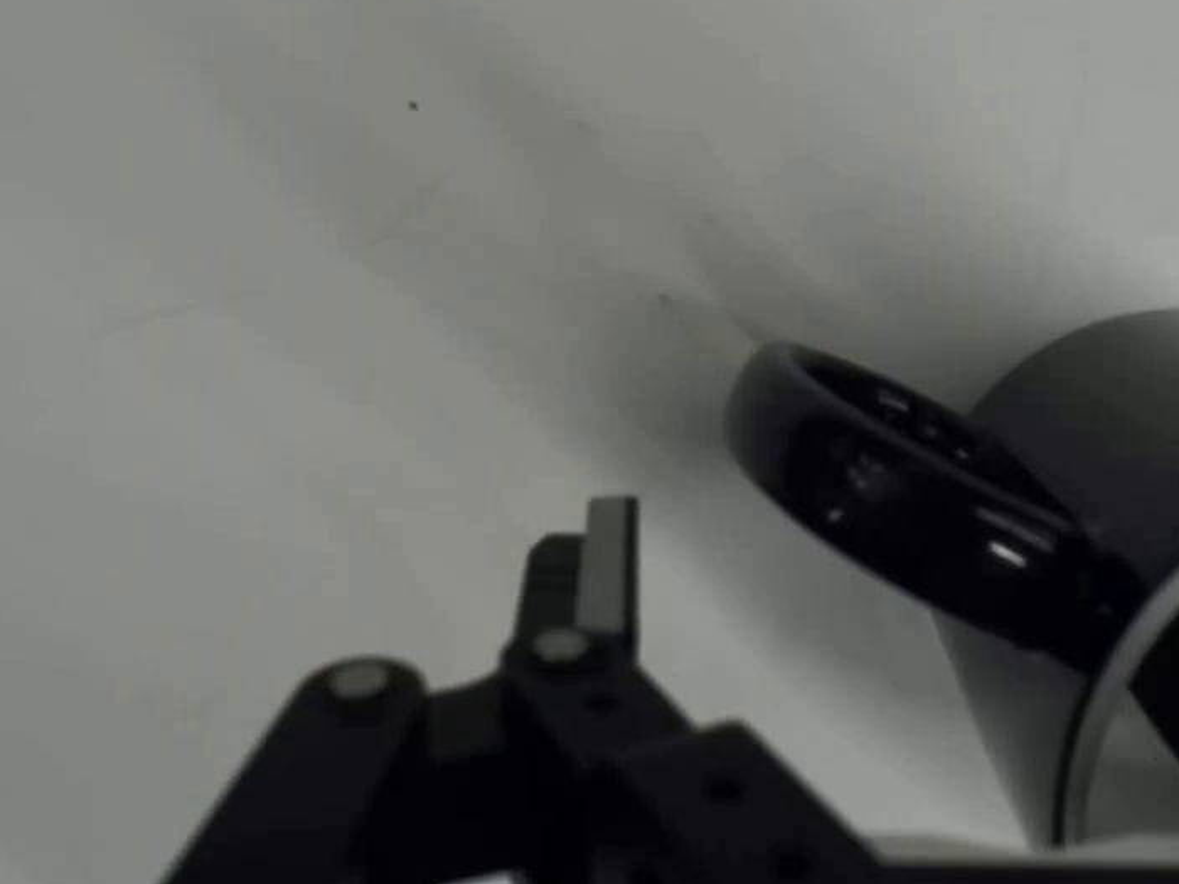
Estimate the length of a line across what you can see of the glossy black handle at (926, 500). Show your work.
Physical span ≈ 5.0 cm
Endpoints: (735, 391), (1095, 596)
Span in the image = √((1095 − 735)² + (596 − 391)²) = 414 px
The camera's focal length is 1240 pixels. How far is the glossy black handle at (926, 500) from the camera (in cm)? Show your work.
Depth = focal length × physical span / span in the image = 1240 × 5.0 / 414 = 15.0 cm
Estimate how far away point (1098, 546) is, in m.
0.137
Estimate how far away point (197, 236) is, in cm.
22.0
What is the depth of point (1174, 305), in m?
0.210
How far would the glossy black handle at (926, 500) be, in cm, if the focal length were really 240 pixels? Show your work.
Depth = focal length × physical span / span in the image = 240 × 5.0 / 414 = 2.9 cm
